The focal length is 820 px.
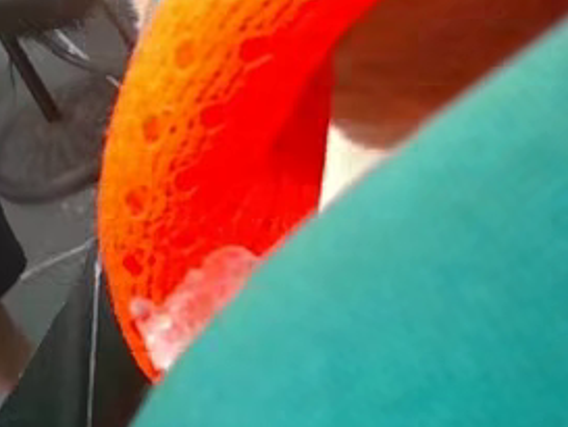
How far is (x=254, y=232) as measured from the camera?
67mm

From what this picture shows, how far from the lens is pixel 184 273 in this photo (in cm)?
6.6

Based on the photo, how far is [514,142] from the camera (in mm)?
51

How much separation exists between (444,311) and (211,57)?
2.4 centimetres

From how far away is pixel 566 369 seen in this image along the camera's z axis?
0.160 feet

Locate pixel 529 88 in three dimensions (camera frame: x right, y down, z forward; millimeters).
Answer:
(14, -8, 52)

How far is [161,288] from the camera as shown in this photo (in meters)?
0.066

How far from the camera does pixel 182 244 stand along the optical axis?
6.5cm

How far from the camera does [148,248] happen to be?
0.065m

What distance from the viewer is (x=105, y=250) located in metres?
0.067

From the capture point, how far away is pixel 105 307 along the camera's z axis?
69 mm

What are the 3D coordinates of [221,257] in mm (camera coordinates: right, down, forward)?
(-5, 3, 66)

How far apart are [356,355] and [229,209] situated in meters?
0.018

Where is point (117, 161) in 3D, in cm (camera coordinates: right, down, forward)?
(-1.3, -0.4, 6.4)

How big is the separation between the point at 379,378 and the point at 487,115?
1.7 centimetres

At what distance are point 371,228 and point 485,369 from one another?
0.035 ft
